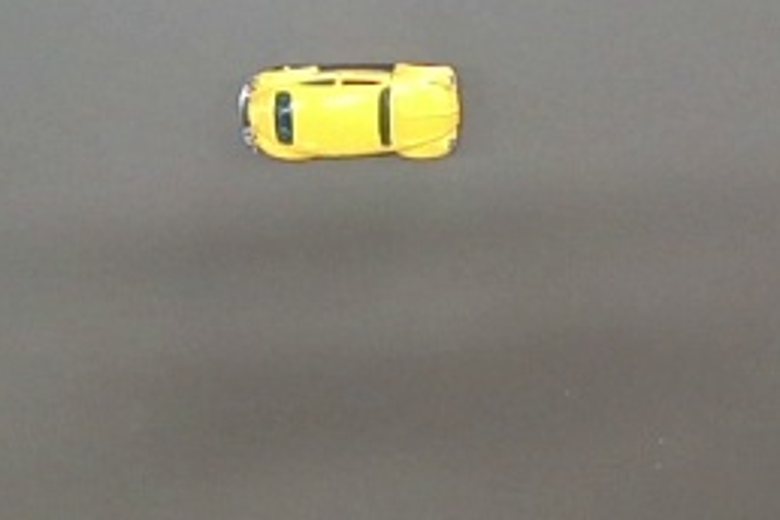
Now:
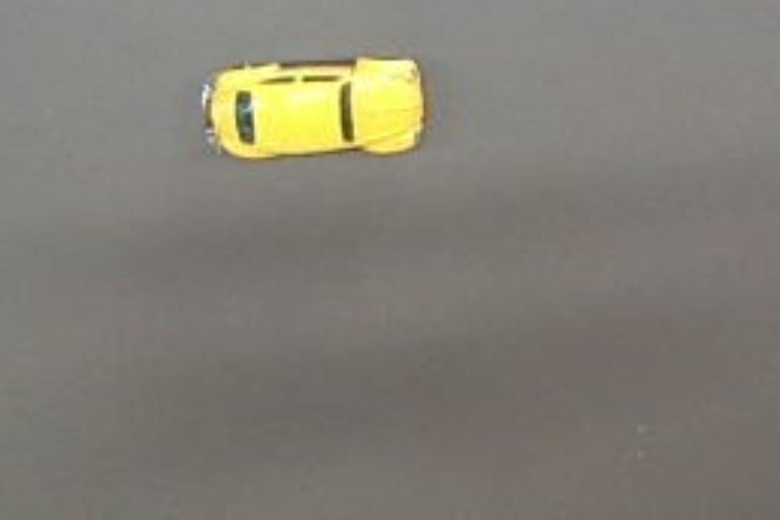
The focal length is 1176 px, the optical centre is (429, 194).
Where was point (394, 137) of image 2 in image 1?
[430, 143]
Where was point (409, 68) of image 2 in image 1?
[447, 74]
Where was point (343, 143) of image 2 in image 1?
[379, 147]
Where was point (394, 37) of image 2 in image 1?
[434, 43]
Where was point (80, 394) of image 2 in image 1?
[104, 389]
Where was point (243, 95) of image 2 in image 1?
[282, 96]
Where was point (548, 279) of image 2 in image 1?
[575, 289]
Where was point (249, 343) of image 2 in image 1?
[275, 343]
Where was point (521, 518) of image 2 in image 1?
out of view
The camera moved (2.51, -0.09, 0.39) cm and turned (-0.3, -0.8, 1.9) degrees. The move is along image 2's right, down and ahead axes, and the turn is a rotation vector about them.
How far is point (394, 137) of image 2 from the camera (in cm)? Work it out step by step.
In image 1: (430, 143)
Lens distortion: small
With the camera's turn undone = (430, 143) rotated by (0.3, 0.8, -1.9) degrees = (445, 137)
Disparity in x = 445 - 394 = 51 px
Pixels from centre = 445 - 429 = 16 px
Depth = (focal length · move right - pixels from centre · move ahead) / disparity = (1176 · 2.51 - 16 · 0.39) / 51 = (2951.76 - 6.24) / 51 = 2945.52 / 51 = 57.8 cm
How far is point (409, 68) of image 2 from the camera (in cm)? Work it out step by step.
In image 1: (447, 74)
Lens distortion: small
With the camera's turn undone = (447, 74) rotated by (0.3, 0.8, -1.9) degrees = (459, 67)
Disparity in x = 459 - 409 = 50 px
Pixels from centre = 459 - 429 = 30 px
Depth = (focal length · move right - pixels from centre · move ahead) / disparity = (1176 · 2.51 - 30 · 0.39) / 50 = (2951.76 - 11.7) / 50 = 2940.06 / 50 = 58.8 cm
